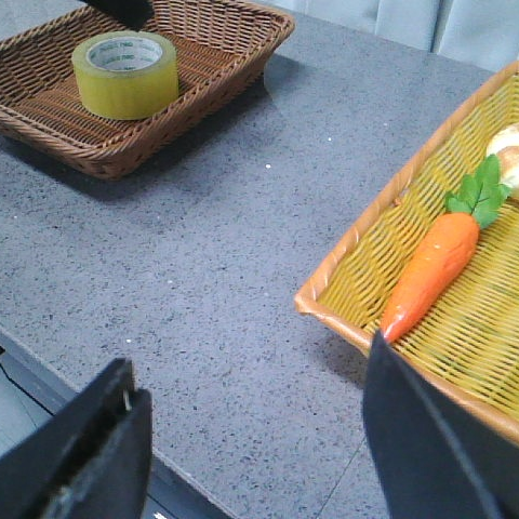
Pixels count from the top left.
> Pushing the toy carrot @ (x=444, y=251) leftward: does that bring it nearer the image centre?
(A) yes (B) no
A
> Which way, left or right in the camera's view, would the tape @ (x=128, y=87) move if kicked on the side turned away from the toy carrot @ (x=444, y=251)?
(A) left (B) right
B
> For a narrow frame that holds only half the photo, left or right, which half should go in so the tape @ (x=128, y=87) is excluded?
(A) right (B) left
A
